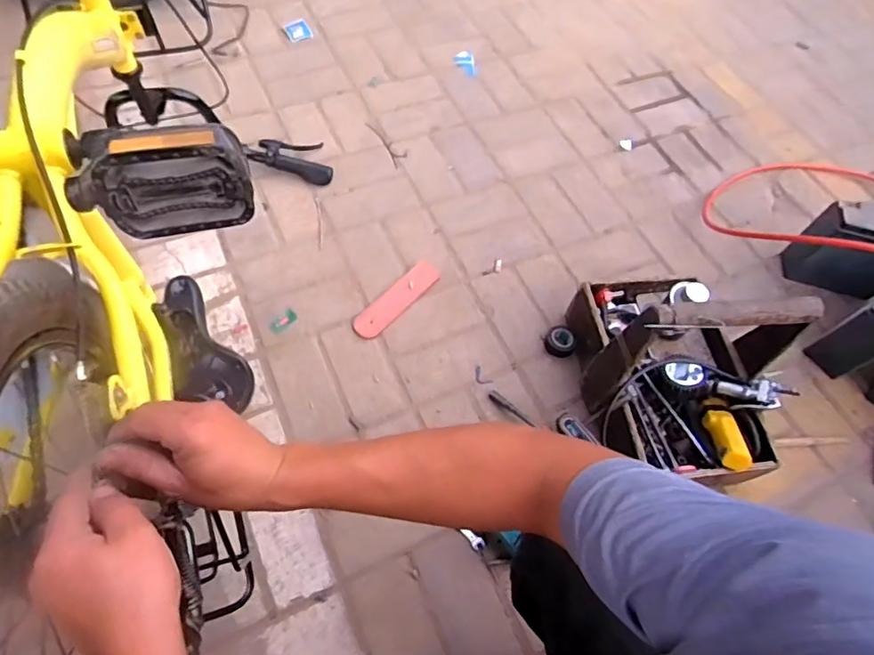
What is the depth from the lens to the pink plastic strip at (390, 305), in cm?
98.0
